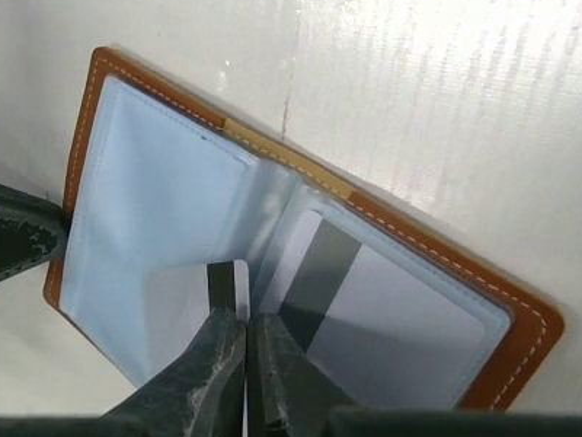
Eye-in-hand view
Point (313,102) is how far from point (170,131) in cm? No need to be exact. Write numbers in words. -> Four centimetres
What depth would a depth sensor at the camera report for point (205,126) in cm? No need to be exact. Write numbers in words. -> Seventeen centimetres
Find the distance between point (170,131) and the camera. [cm] No need to be exact. Write numbers in words. -> Seventeen centimetres
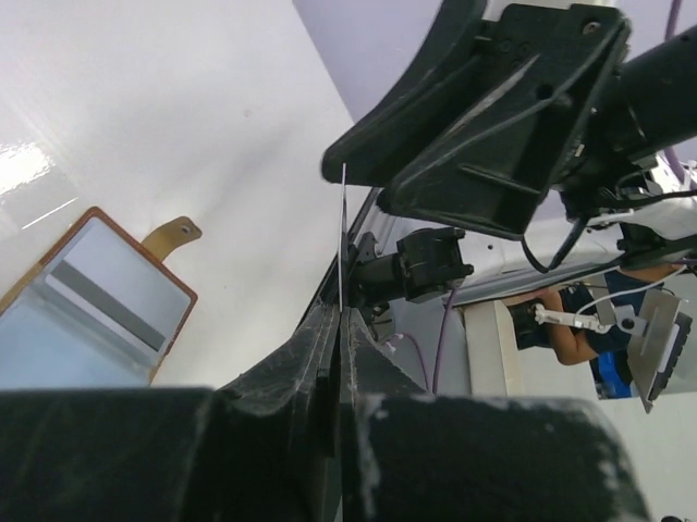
Point (327,251) is how far from point (230,159) in cm? No need to be exact. Write numbers in words. -> Eighteen centimetres
What depth would a depth sensor at the camera report for point (294,394) in cm? No need to be exact. Write numbers in words. -> Seven centimetres
Find the distance between point (253,24) and the camera. [cm] No need to be exact. Write numbers in words. -> Fifty-four centimetres
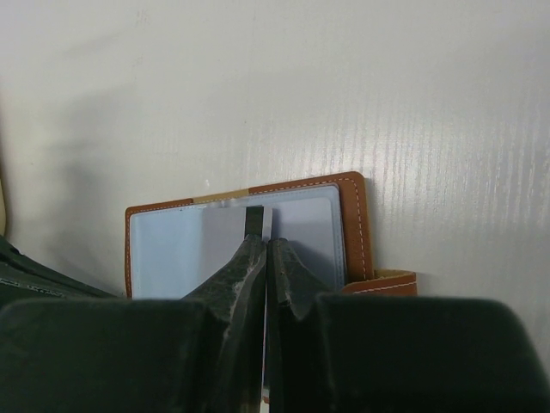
Point (457,216) is how far from point (290,43) in cm? No need to be exact. Write numbers in words. -> Twelve centimetres
What depth would a depth sensor at the camera report for point (457,216) in cm? No need to be exact. Write numbers in words. -> Thirteen centimetres
Find the distance between point (109,292) and the camera. [cm] No need to be exact. Write numbers in words. -> Twenty-three centimetres
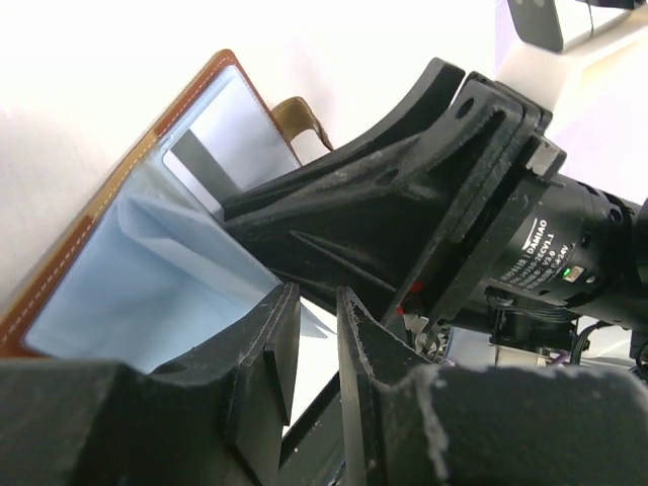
Point (464,135) is how far from point (150,42) in cm? No need to be exact. Write numbers in words. -> Thirteen centimetres
What depth would a depth sensor at the camera report for point (558,35) in cm? No need to be exact. Write numbers in words. -> Thirteen centimetres
Find the distance between point (611,302) and the camera. [cm] No need to be exact. Write numbers in words. -> Seventeen centimetres
